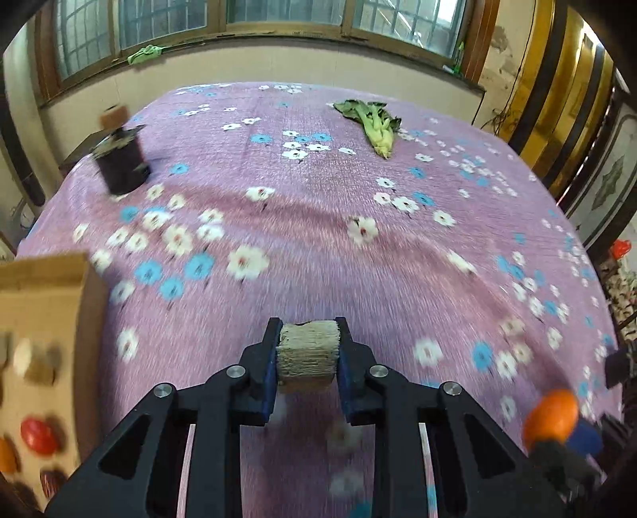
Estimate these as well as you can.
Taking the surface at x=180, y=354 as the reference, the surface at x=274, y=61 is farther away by 0.702 m.
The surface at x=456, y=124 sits 0.436 m from the camera.
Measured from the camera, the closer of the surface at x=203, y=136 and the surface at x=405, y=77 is the surface at x=203, y=136.
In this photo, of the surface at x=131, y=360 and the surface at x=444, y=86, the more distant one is the surface at x=444, y=86.
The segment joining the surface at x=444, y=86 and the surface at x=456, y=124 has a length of 0.773 m.
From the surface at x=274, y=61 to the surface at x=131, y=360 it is 1.195 m.
